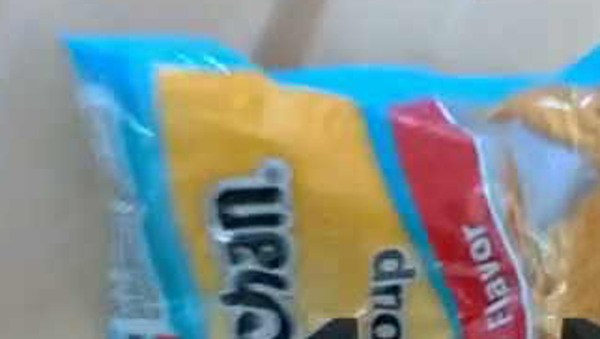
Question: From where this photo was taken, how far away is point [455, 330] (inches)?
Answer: 4 inches

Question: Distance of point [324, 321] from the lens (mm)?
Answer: 105 millimeters

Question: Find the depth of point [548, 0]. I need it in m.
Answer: 0.16 meters

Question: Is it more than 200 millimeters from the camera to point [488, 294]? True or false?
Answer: false

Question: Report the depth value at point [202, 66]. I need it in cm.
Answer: 10 centimeters

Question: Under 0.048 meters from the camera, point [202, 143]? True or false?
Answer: false

